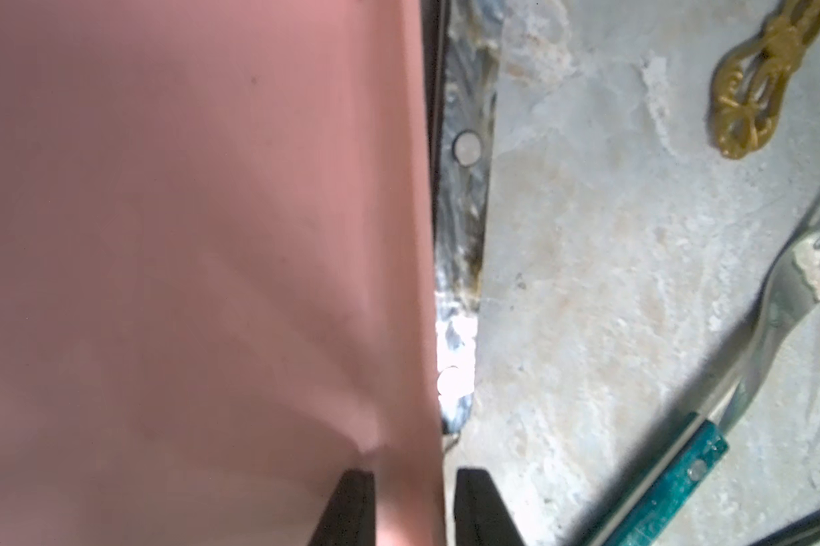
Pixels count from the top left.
[request] Which side of the teal handle do I put my fingers on to slide it farther from the gripper, right or left, in the camera view?
[reply] Left.
[request] Is the gripper's right side, from the camera's view, the side facing the teal handle?
[reply] Yes.
